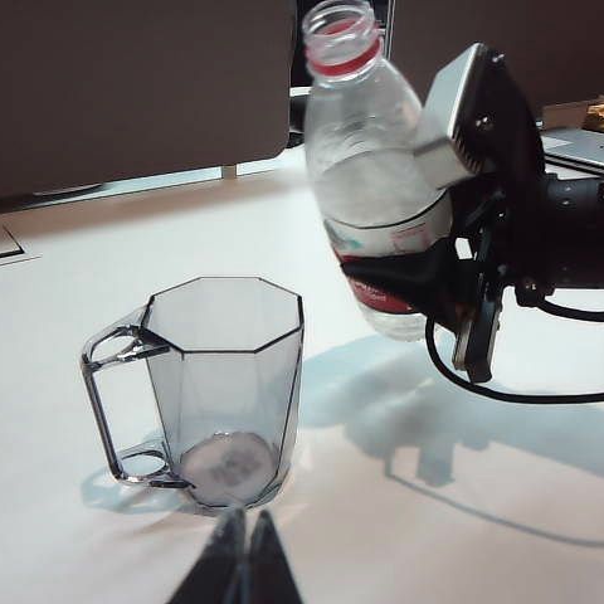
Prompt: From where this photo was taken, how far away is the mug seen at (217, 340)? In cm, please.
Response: Maybe 31.9 centimetres.

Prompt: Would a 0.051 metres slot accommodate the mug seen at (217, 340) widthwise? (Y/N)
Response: N

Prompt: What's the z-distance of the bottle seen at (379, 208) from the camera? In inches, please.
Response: Depth: 11.6 inches.

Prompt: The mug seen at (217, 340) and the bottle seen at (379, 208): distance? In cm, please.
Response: Somewhere around 11.5 centimetres.

